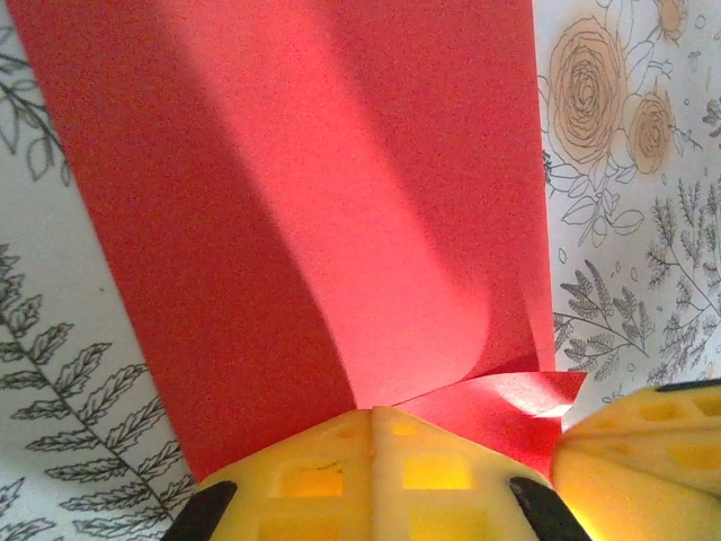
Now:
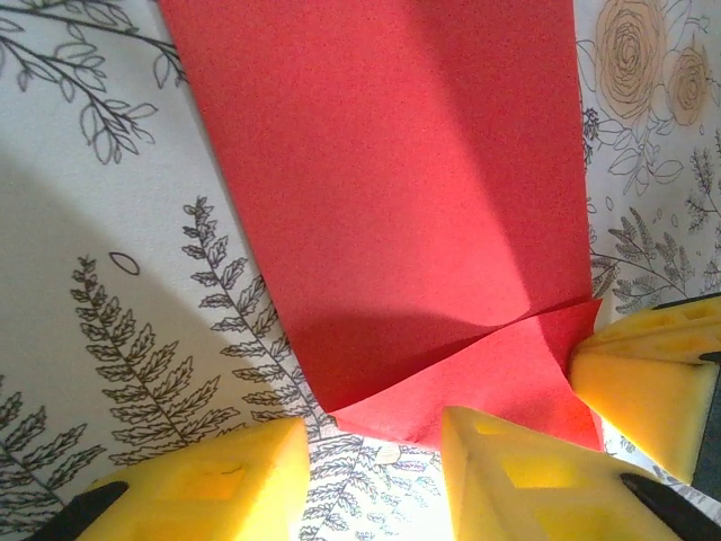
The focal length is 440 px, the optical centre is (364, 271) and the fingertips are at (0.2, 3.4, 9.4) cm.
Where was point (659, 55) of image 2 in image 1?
[620, 98]
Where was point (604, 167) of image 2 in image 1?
[557, 216]
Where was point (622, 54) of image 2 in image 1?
[579, 94]
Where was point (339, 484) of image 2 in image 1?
out of view
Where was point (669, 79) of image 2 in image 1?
[630, 124]
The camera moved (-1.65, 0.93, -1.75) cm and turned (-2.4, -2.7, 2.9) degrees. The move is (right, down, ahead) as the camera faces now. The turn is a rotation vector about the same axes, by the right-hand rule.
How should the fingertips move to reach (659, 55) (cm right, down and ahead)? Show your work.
Match in image 1: (620, 98)
Lens distortion: small, but there's too little parallax to triangulate reliably
Depth ≈ 14.5 cm
Right of the camera ≈ 9.9 cm
Down from the camera ≈ -7.2 cm
From the fingertips = (right, down, depth) − fingertips = (9.9, -7.2, 14.5) − (0.2, 3.4, 9.4) = (9.7, -10.6, 5.1) cm
Between the fingers? no
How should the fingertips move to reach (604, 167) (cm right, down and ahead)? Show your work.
Match in image 1: (557, 216)
Lens distortion: small
Corrected for the turn = (557, 216) rotated by (2.4, 2.7, -2.9) degrees = (580, 185)
Parallax in x = 580 − 604 = -24 px
Pixels from centre = 580 − 364 = 216 px
Depth = (focal length × move right − pixels from centre × move ahead) / parallax = (440 × (-1.65) − 216 × (-1.75)) / (-24) = (-726 − (-378)) / (-24) = -348 / (-24) = 14.5 cm
Right of the camera = (x − centre x) × depth / focal length = (604 − 364) × 14.5 / 440 = 7.9 cm
Down from the camera = (y − centre y) × depth / focal length = (167 − 271) × 14.5 / 440 = -3.4 cm
From the fingertips = (right, down, depth) − fingertips = (7.9, -3.4, 14.5) − (0.2, 3.4, 9.4) = (7.7, -6.8, 5.1) cm
Between the fingers? no
